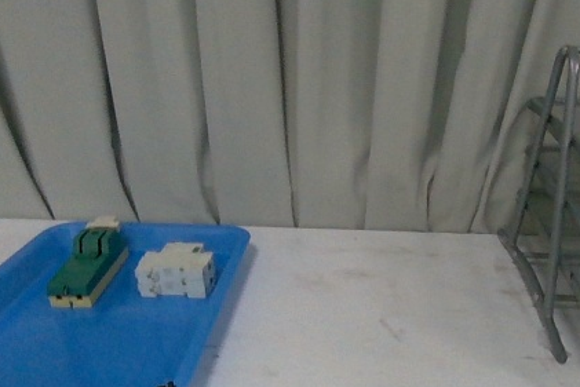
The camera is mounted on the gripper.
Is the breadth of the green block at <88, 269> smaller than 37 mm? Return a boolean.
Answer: false
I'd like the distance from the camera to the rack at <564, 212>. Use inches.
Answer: 21.3 in
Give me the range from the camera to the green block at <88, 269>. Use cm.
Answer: 60.6 cm
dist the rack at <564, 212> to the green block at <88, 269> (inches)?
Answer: 19.9 in
